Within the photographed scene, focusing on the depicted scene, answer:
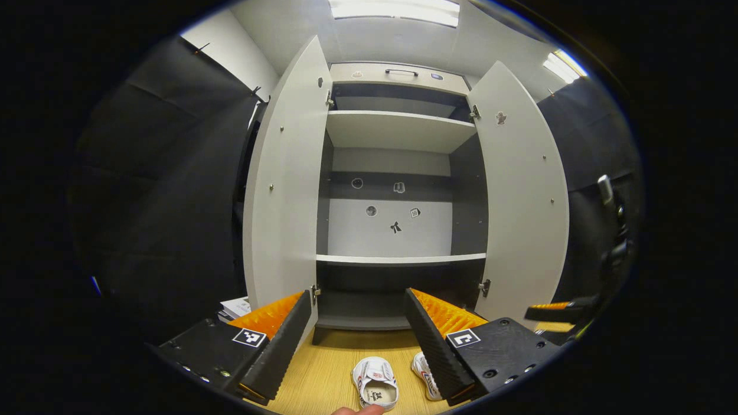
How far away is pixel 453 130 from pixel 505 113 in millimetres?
198

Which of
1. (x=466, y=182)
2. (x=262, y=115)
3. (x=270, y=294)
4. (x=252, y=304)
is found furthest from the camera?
(x=262, y=115)

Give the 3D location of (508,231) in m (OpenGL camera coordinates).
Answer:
(0.295, -0.056, -0.319)

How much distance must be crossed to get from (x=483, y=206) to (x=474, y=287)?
0.25 m

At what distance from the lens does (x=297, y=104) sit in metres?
0.25

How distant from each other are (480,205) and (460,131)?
253 millimetres

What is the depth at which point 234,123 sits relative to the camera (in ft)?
2.20

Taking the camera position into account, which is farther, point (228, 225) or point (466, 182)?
point (228, 225)

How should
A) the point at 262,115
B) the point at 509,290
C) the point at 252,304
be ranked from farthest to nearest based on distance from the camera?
the point at 262,115
the point at 509,290
the point at 252,304

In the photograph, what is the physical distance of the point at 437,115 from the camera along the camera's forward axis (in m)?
0.59

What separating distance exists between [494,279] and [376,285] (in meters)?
0.42

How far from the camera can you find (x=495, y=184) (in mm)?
369

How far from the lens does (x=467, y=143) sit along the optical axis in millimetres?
516

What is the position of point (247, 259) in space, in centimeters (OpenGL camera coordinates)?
(-12.5, -6.0, -15.9)

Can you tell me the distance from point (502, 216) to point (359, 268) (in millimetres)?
489

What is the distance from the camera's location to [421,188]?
0.68 metres

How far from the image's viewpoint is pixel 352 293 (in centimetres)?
57.9

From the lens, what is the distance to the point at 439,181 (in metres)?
0.69

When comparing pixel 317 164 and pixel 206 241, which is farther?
pixel 206 241

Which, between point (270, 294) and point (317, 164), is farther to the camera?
point (317, 164)

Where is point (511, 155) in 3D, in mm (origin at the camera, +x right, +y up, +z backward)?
(299, 125, -299)

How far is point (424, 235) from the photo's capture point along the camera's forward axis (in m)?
0.67

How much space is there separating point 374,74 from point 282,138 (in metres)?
0.45
